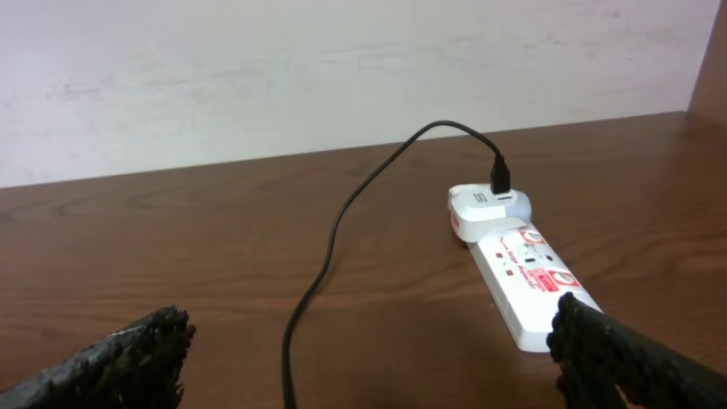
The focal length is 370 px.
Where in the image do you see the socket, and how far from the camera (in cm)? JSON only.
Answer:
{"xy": [517, 267], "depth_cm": 30.7}

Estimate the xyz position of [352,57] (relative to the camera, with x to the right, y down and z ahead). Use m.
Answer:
(-0.011, -0.217, 0.548)

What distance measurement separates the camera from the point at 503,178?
1.092 ft

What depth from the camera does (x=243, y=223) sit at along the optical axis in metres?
0.458

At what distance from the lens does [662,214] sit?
38.7 centimetres

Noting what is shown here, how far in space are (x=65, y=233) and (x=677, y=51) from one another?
93.1 cm

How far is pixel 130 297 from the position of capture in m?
0.364

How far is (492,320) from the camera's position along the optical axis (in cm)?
29.3

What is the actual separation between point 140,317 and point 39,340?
0.087 m

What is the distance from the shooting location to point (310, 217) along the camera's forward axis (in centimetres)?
45.1

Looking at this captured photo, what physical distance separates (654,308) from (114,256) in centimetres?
54.1

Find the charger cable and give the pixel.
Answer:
(329, 250)

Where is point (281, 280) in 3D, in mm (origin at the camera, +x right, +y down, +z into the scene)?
(-78, 76, 362)

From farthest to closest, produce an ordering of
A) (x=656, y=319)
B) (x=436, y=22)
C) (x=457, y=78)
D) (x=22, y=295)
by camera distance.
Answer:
(x=457, y=78) > (x=436, y=22) > (x=22, y=295) > (x=656, y=319)

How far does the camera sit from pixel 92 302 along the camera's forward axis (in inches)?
14.32

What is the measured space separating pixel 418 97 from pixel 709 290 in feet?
1.375

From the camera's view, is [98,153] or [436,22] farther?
[98,153]

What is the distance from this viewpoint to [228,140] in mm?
603

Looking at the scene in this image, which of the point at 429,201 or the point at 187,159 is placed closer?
the point at 429,201
